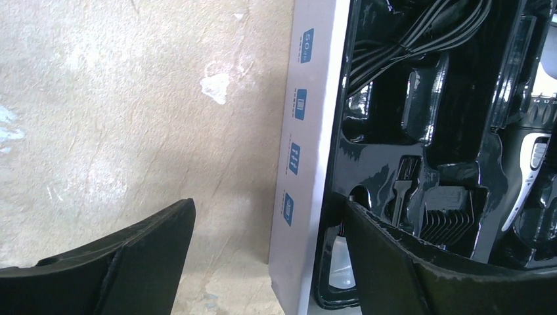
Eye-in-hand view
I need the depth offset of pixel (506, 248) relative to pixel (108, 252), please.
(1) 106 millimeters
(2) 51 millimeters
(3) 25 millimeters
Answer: 1
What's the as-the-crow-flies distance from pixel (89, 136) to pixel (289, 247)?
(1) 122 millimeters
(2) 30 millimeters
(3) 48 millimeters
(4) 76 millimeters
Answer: 1
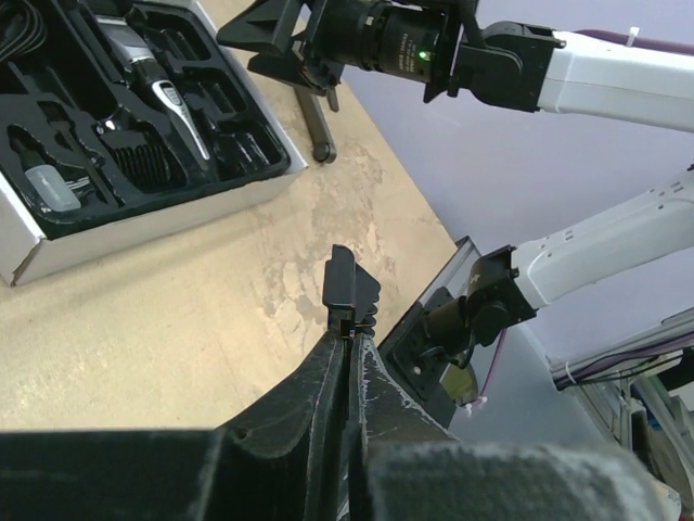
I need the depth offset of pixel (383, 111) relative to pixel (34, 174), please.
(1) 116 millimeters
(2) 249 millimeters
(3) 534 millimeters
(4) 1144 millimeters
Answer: 3
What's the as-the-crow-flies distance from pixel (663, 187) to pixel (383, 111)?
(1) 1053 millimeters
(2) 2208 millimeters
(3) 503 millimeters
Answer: 3
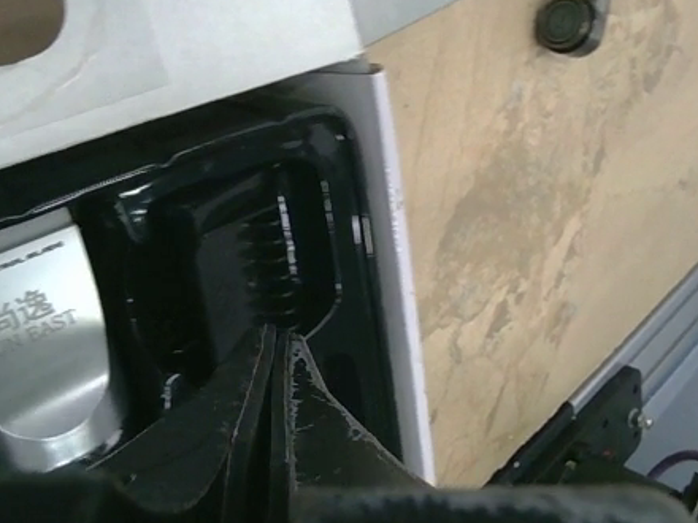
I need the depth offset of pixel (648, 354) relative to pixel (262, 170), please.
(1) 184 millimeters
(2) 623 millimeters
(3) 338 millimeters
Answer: 3
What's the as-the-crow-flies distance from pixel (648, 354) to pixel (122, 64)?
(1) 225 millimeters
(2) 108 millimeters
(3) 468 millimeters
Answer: 3
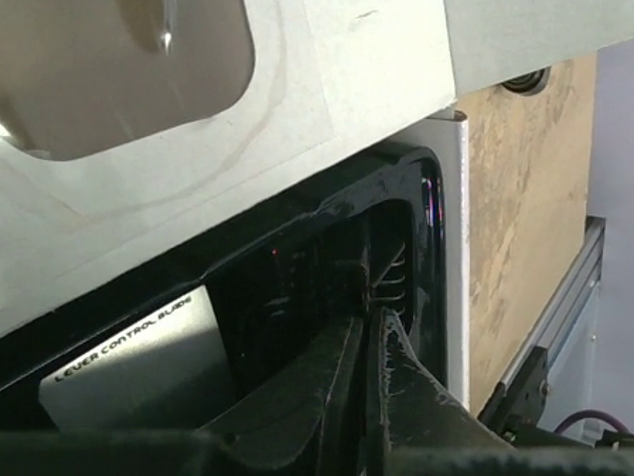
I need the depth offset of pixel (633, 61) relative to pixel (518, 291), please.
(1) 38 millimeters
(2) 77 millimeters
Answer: 2
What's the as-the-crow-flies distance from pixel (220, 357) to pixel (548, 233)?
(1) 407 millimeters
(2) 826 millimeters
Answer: 1
